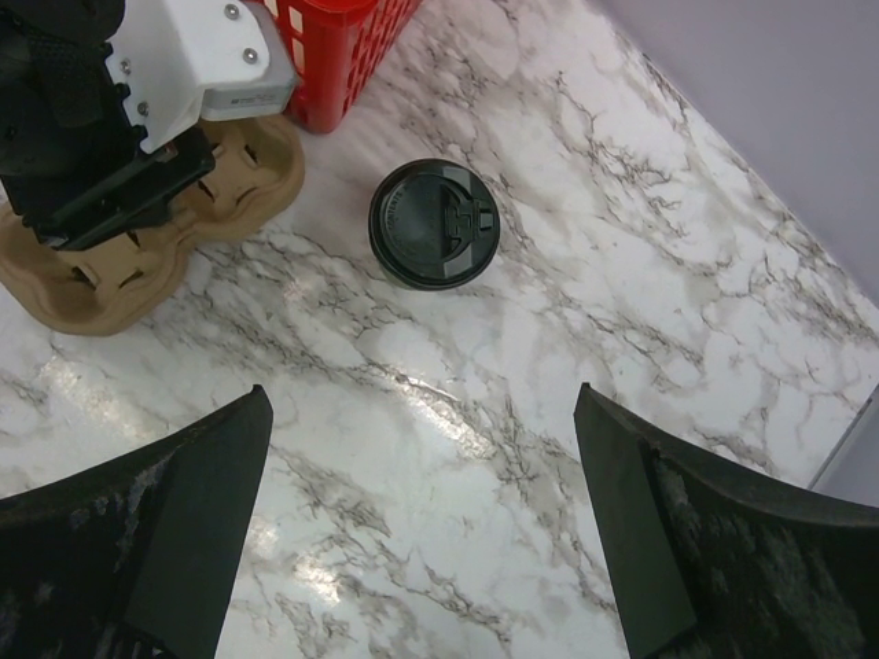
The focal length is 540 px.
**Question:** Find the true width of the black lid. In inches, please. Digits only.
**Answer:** 3.4

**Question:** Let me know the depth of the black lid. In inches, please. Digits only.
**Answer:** 14.0

